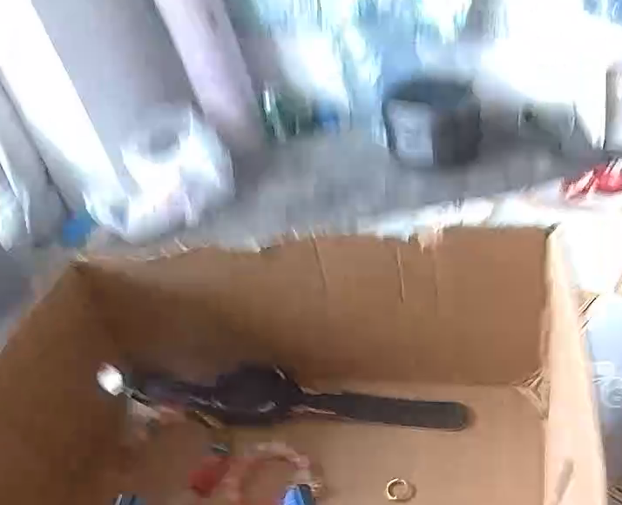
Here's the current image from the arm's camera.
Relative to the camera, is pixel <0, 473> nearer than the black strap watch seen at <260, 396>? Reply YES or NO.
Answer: YES
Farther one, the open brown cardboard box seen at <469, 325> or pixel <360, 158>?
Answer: It's pixel <360, 158>.
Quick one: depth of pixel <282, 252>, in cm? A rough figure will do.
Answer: That's 29 cm.
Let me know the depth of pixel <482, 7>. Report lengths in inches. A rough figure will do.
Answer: Roughly 65 in from the viewpoint.
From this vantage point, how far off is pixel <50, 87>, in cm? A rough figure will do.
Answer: Depth: 149 cm.
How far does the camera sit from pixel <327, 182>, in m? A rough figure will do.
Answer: The camera is 1.60 m from pixel <327, 182>.
